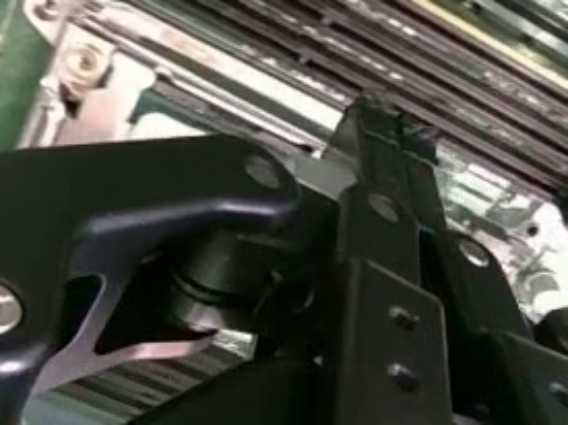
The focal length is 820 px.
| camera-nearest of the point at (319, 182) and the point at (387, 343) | The point at (387, 343). |
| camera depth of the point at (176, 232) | 10.0 cm. |
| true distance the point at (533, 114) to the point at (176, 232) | 11.0 cm. |
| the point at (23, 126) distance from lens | 19.5 cm. |
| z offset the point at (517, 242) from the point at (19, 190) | 11.6 cm. |
